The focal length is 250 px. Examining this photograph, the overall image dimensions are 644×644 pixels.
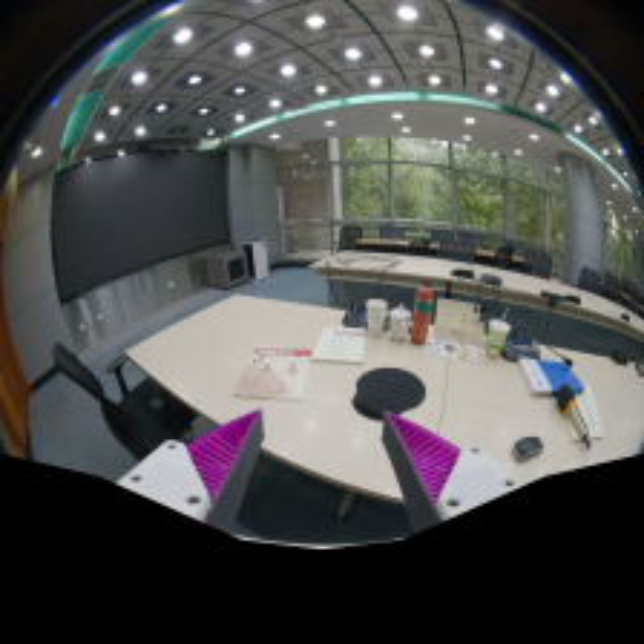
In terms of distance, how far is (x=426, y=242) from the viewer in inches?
114.85

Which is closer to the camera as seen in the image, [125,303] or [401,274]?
[401,274]

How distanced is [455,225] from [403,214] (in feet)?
3.828

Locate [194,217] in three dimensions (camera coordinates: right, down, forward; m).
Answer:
(-2.408, -1.955, 3.986)

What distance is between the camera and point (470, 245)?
8.117 ft

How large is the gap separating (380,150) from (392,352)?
17.473 ft

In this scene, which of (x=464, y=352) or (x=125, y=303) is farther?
(x=125, y=303)

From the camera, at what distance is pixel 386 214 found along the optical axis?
5.054 metres

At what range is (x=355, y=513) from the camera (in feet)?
3.077

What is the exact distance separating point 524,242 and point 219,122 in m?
6.360

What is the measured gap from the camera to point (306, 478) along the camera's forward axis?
115.3 centimetres

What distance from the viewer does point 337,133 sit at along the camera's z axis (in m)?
3.965

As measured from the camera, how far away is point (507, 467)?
378 mm

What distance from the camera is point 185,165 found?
3.484m

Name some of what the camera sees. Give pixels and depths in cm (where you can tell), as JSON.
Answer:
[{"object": "black chair", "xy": [116, 403]}, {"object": "pale table", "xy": [231, 340], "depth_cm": 103.6}, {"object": "small dark mouse", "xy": [527, 447]}, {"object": "orange bottle", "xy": [424, 317], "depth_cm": 88.5}]

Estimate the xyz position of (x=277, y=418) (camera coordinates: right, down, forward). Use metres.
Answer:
(-0.119, 0.256, 0.624)

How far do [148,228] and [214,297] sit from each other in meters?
1.800

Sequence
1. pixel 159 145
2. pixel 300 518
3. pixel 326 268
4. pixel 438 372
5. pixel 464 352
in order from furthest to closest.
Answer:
pixel 159 145
pixel 326 268
pixel 300 518
pixel 464 352
pixel 438 372
